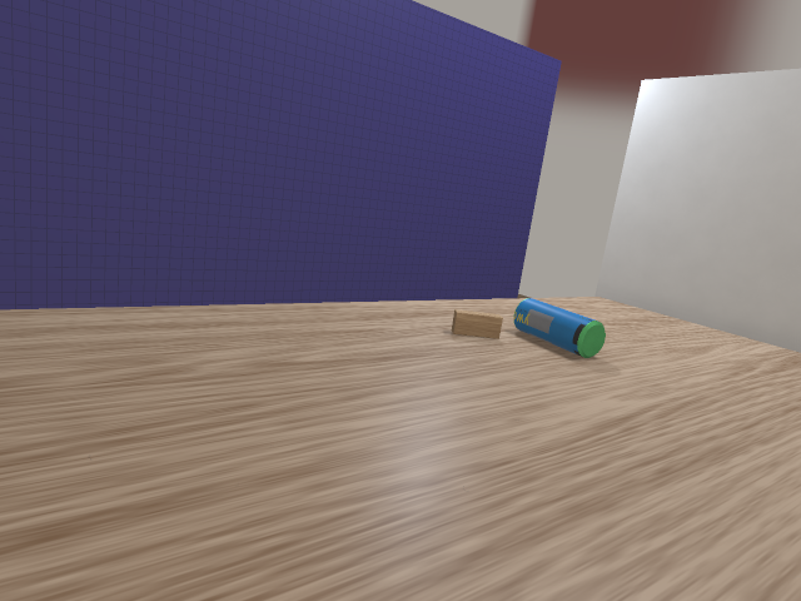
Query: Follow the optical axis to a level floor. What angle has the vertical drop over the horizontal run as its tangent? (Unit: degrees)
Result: 12°
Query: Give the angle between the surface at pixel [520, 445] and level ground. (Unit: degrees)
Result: 0°
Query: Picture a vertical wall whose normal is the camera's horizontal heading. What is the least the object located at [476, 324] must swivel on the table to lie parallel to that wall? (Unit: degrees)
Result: 5°
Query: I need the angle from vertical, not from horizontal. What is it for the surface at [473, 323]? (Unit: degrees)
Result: 0°
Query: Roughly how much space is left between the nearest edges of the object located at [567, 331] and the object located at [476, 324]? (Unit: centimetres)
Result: 4.5 cm
